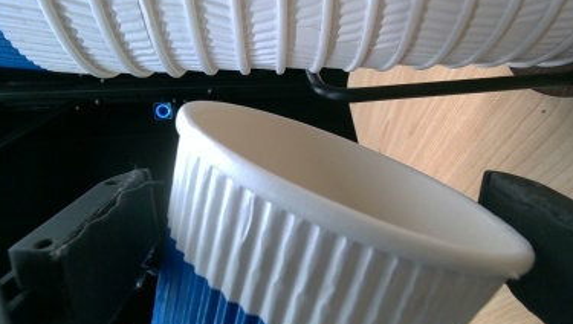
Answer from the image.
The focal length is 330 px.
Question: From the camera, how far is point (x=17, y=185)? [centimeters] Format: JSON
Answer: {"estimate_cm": 125.9}

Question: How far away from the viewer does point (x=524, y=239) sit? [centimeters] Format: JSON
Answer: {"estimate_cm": 7.1}

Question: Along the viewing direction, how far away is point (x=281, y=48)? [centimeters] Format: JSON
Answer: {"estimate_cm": 12.4}

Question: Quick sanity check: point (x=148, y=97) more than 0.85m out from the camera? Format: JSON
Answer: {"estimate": true}

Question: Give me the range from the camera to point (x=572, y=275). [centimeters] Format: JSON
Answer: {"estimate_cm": 6.3}

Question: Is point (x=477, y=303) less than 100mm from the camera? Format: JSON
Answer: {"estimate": true}

